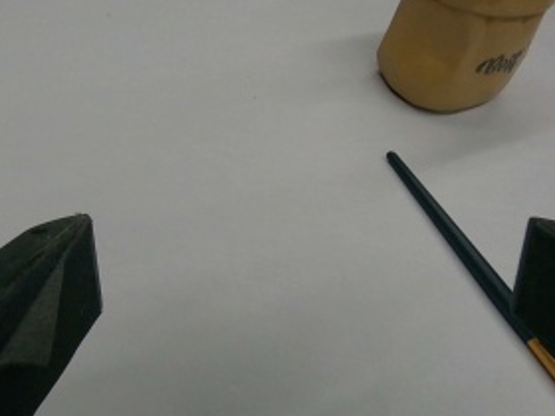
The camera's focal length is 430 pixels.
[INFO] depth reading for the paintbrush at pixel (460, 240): 20cm
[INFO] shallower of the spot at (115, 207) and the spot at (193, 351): the spot at (193, 351)
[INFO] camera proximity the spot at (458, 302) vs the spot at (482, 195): the spot at (458, 302)
